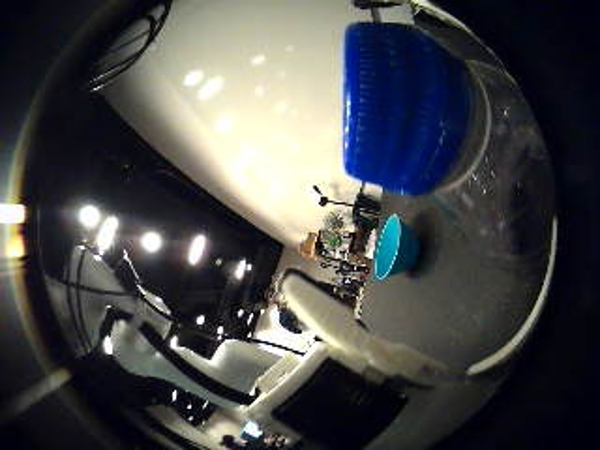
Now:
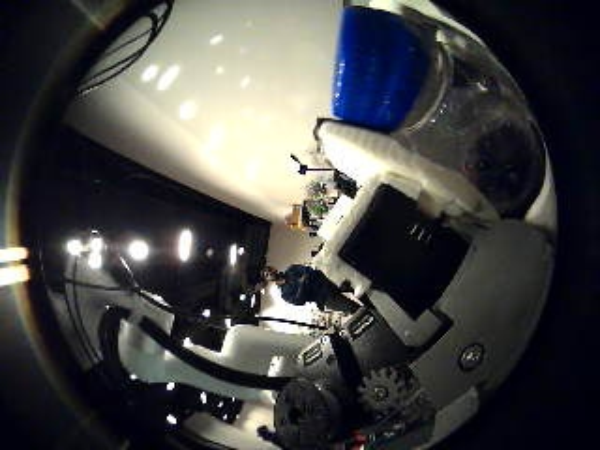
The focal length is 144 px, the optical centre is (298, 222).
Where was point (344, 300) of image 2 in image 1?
hidden
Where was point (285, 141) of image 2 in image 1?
[311, 170]
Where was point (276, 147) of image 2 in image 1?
[300, 175]
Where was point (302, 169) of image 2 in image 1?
[323, 201]
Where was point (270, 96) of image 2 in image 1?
[302, 127]
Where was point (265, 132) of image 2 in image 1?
[292, 159]
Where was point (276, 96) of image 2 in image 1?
[307, 128]
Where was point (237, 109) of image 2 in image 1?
[269, 134]
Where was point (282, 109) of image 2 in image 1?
[311, 141]
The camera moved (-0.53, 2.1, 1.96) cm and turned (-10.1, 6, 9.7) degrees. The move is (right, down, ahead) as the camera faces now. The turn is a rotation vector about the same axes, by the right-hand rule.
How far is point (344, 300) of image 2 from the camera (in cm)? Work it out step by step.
In image 1: hidden, so can't triangulate
Estimated depth ≈ 157.9 cm
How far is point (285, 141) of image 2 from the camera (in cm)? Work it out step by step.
In image 1: (311, 170)
Lens distortion: too large to triangulate
Estimated depth ≈ 114.6 cm
